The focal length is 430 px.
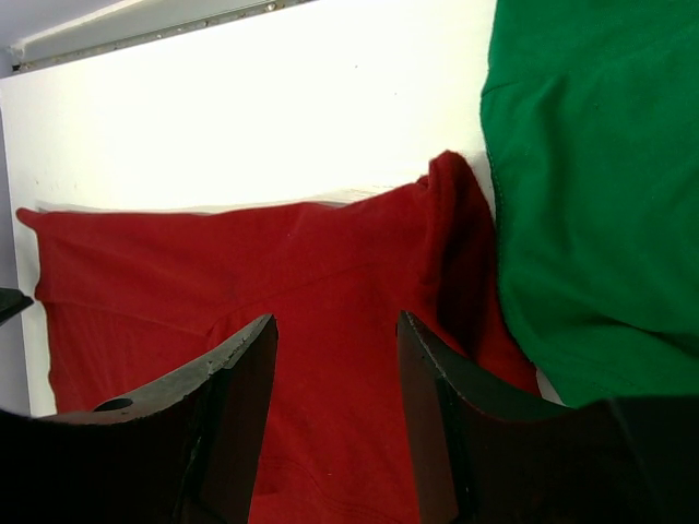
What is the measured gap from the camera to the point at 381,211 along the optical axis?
188mm

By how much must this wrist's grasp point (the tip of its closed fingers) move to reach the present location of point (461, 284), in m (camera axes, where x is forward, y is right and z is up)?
(0.035, 0.052, 0.011)

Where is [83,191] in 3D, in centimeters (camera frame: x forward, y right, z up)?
(46.1, -28.9, 7.9)

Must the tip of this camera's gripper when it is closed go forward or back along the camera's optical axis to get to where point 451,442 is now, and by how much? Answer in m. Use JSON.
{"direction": "back", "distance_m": 0.079}

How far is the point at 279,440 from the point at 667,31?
27.9 cm

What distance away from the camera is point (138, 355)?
410 mm

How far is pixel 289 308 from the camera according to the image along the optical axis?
0.829 ft

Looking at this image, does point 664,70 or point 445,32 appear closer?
point 664,70

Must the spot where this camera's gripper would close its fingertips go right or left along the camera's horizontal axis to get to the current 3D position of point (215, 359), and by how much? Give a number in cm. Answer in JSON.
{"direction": "left", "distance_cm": 2.7}

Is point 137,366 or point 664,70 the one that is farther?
point 137,366

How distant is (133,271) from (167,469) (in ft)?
1.18

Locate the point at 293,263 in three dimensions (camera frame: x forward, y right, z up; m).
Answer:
(0.243, -0.033, 0.001)

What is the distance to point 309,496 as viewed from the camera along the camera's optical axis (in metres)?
0.27

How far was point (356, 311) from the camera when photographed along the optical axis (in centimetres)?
22.0

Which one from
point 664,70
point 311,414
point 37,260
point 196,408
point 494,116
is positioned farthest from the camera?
point 37,260

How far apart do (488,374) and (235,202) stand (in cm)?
24.0

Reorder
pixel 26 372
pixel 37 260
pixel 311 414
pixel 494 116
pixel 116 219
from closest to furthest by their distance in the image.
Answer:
pixel 494 116, pixel 311 414, pixel 116 219, pixel 37 260, pixel 26 372

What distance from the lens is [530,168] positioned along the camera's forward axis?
159mm

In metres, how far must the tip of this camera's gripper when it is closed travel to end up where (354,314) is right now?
0.07

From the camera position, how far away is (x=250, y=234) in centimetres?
27.5

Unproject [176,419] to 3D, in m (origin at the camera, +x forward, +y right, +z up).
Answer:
(0.065, -0.027, -0.024)

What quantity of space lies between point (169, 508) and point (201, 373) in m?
0.03

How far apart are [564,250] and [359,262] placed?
0.09 m

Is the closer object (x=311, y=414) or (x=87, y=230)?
(x=311, y=414)

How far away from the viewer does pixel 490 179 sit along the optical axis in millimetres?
178

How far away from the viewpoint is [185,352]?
34.8 centimetres

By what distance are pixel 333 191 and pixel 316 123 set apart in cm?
4.0
